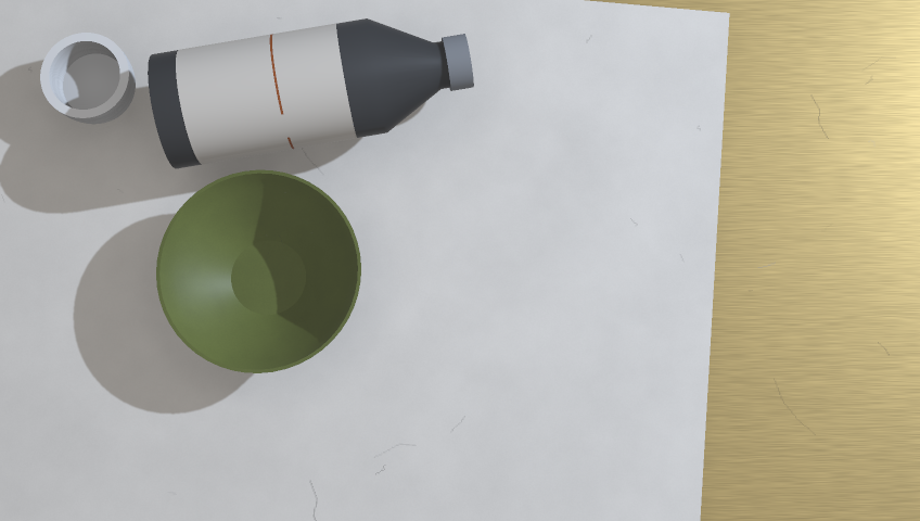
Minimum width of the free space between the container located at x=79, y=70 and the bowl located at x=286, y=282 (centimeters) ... 7.2 centimeters
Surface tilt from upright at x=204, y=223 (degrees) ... 44°
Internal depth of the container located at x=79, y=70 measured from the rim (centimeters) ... 1.8 centimeters
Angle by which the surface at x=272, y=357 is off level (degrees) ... 49°
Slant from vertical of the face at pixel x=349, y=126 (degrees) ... 23°
